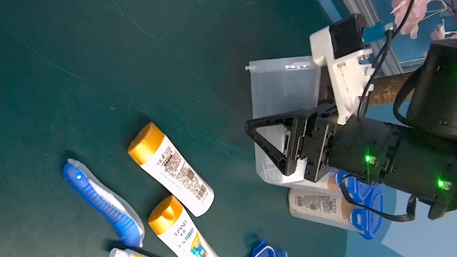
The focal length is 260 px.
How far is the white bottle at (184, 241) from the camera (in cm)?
28.4
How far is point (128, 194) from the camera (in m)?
0.27
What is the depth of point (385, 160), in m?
0.23
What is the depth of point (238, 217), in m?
0.40
